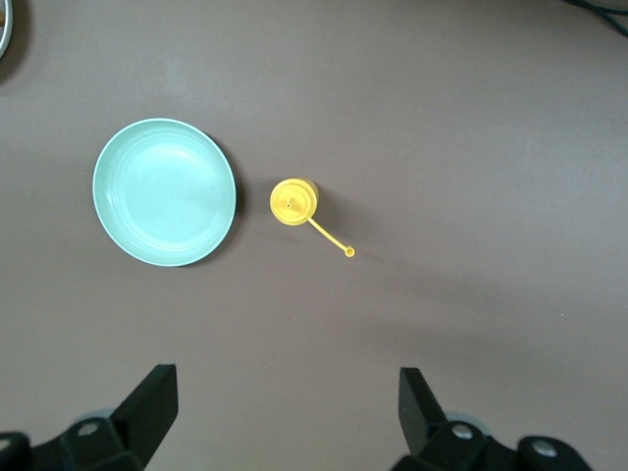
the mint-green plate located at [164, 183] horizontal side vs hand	left
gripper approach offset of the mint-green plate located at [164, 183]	37.7 cm
